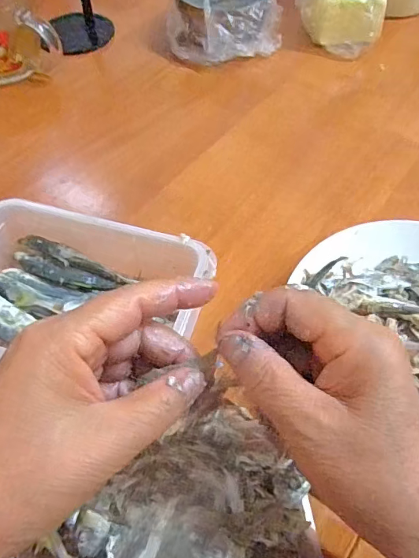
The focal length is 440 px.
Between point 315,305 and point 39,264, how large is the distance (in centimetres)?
24.7

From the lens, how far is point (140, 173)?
1.471ft

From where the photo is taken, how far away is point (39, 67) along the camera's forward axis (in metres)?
0.530

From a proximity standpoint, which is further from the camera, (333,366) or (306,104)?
(306,104)

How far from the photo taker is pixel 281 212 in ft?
1.353

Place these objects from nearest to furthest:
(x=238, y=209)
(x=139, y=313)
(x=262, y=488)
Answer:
1. (x=139, y=313)
2. (x=262, y=488)
3. (x=238, y=209)

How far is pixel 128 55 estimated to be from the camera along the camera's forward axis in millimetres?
561

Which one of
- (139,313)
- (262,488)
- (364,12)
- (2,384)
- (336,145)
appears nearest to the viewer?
(2,384)

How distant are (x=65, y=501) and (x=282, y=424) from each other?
0.296ft

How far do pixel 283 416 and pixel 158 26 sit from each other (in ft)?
1.844

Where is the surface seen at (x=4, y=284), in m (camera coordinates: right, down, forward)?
(-0.154, 0.004, 0.337)

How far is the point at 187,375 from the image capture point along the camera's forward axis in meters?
0.210

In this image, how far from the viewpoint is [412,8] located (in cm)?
62.7

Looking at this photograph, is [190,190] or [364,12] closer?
[190,190]

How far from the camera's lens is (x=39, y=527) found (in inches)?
6.55

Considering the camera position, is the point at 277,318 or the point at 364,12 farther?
the point at 364,12

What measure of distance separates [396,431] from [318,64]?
49.2cm

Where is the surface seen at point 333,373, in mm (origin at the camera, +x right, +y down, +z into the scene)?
(52, 40, 187)

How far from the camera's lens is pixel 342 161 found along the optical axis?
445mm

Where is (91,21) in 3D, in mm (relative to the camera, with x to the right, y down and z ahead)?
(-155, -339, 589)

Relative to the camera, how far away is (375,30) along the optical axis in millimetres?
536

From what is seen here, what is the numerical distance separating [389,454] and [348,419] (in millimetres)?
20

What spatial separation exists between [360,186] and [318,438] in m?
0.309
